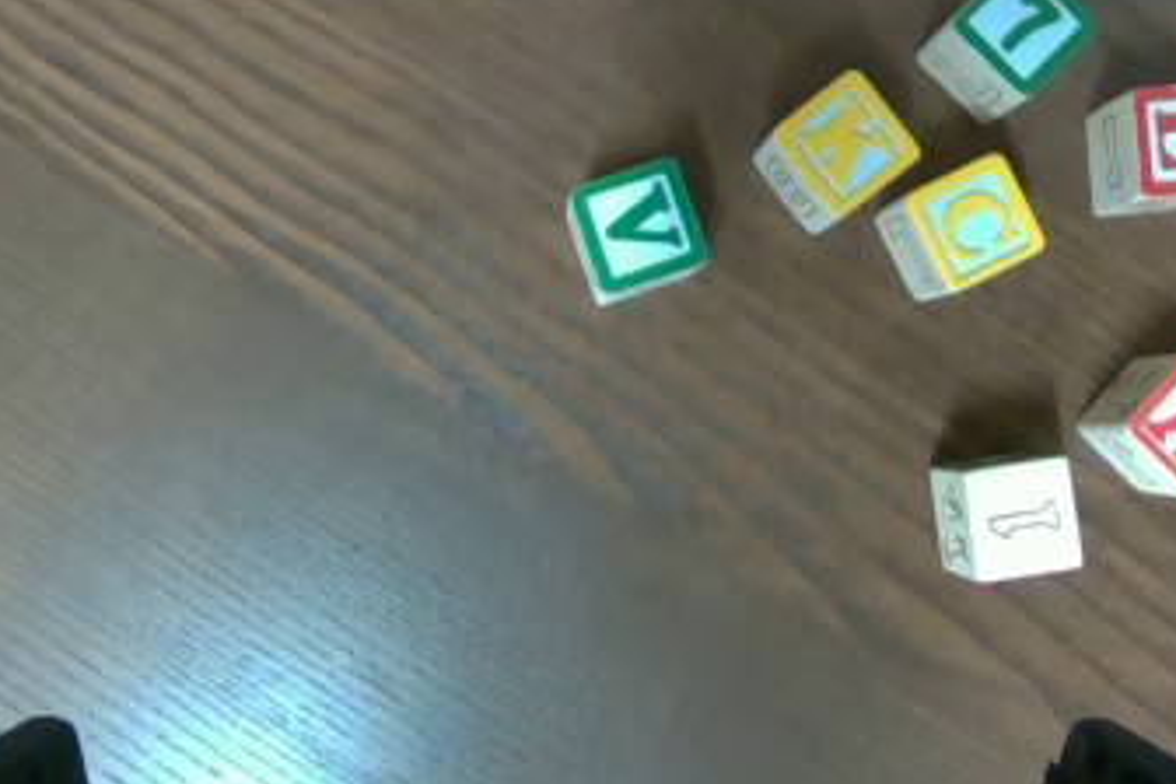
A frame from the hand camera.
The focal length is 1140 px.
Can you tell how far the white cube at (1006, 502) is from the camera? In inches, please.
~11.9 in.
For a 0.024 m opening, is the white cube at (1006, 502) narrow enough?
No.
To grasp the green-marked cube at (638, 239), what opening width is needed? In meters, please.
~0.033 m.
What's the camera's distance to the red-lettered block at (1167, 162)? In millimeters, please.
~307 mm.
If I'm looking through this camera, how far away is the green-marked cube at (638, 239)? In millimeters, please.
~303 mm.
